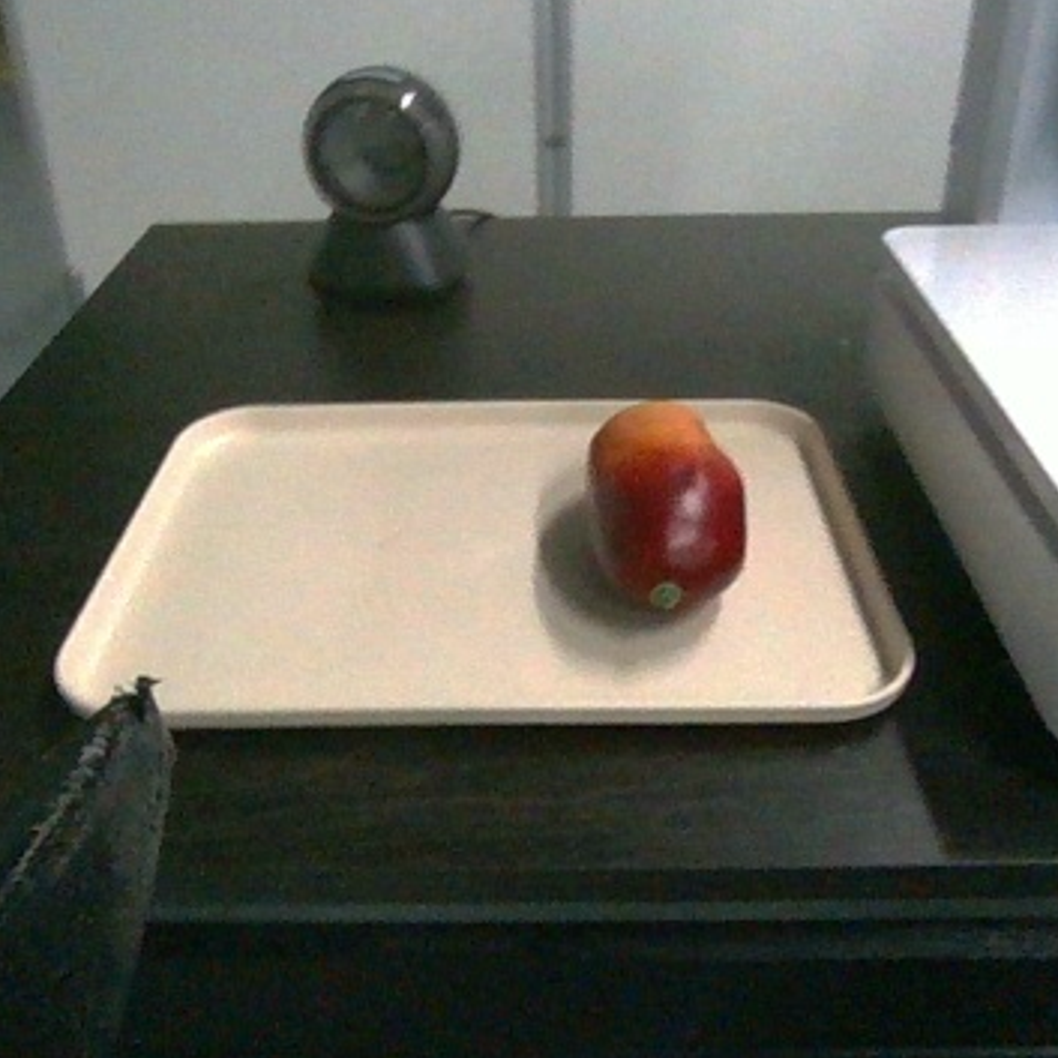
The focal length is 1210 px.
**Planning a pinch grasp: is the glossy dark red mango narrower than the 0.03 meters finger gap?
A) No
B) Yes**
A)

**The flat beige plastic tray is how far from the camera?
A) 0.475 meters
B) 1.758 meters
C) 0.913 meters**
A)

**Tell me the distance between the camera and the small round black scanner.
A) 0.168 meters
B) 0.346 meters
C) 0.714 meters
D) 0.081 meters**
C)

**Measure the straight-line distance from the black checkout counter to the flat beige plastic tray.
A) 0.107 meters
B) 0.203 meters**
A)

